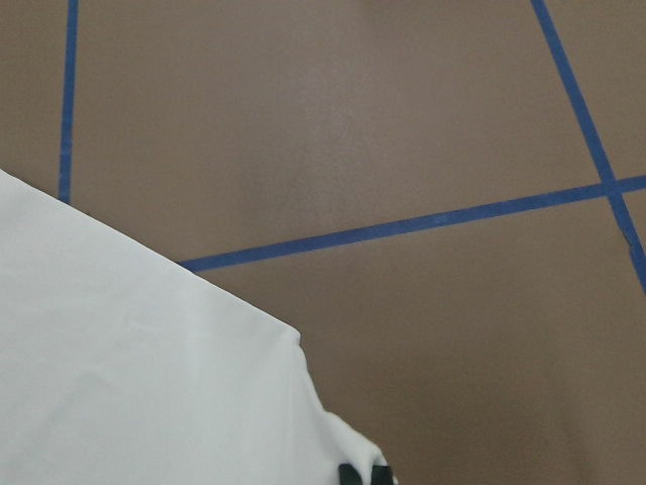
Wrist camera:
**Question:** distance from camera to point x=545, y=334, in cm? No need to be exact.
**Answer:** 30 cm.

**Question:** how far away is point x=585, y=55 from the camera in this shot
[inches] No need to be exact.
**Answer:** 14 in.

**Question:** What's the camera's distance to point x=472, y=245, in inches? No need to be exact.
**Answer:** 13 in.

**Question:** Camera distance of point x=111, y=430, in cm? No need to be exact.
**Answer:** 31 cm.

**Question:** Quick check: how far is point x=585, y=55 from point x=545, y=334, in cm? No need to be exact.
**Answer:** 22 cm.

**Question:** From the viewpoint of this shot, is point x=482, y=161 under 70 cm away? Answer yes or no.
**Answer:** Yes.

